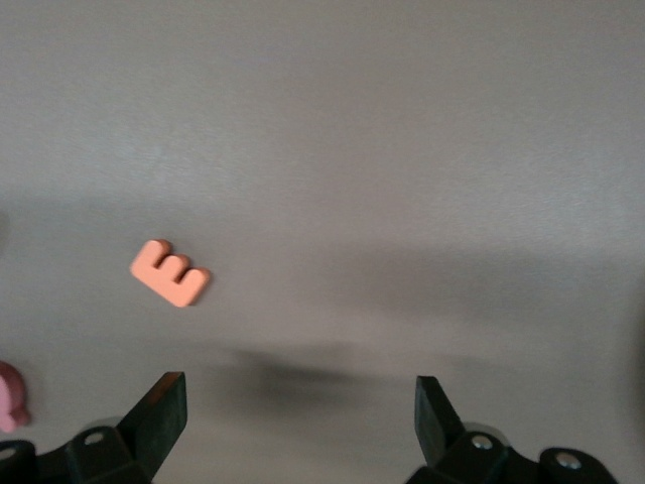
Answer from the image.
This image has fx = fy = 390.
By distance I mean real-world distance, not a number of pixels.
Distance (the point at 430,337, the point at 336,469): 82 millimeters
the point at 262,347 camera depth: 189 millimeters
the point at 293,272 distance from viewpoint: 186 millimeters
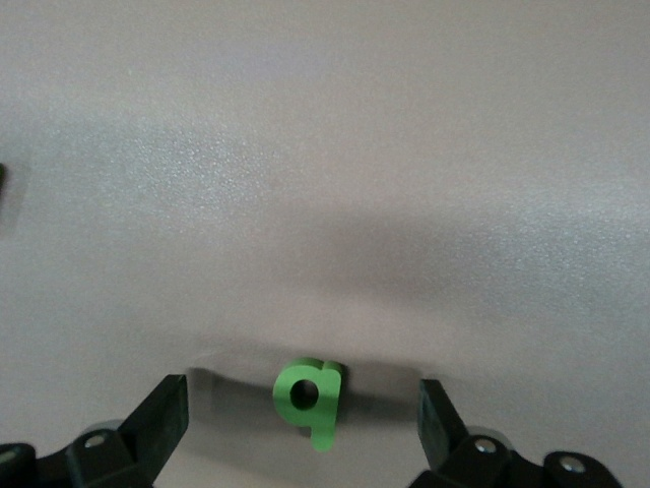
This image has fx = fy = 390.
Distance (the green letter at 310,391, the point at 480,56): 136 millimeters
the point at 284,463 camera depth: 154 millimeters
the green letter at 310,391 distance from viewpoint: 150 millimeters
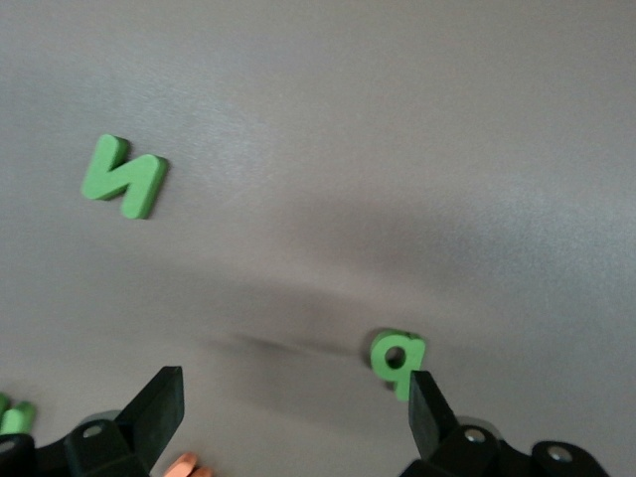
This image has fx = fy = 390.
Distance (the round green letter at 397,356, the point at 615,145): 139 millimeters
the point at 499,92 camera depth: 170 millimeters
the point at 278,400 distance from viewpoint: 197 millimeters
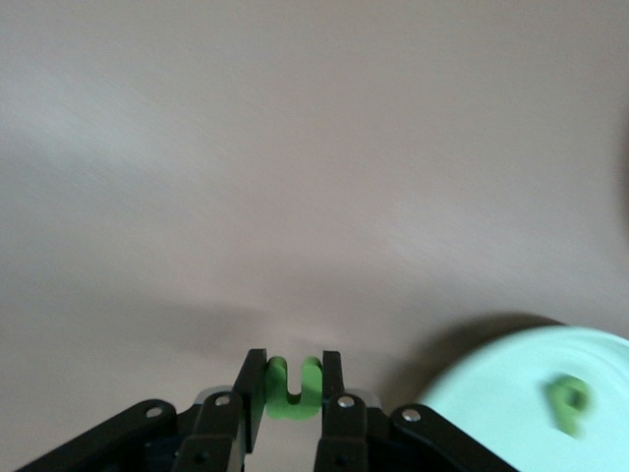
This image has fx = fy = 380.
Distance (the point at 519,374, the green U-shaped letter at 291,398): 149 millimeters
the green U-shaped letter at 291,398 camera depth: 153 millimeters
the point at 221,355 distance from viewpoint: 207 millimeters
